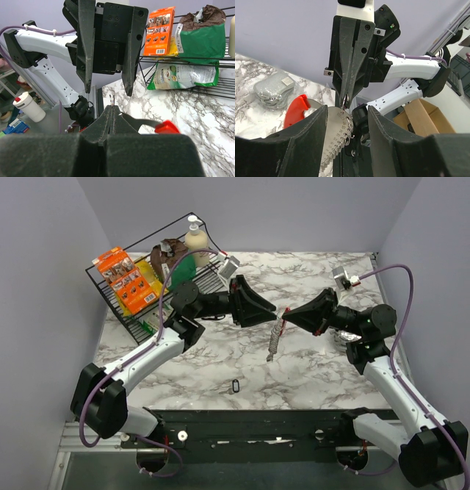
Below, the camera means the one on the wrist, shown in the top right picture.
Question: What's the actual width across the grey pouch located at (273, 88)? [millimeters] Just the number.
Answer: 146

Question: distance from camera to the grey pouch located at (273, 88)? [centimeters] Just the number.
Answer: 49.9

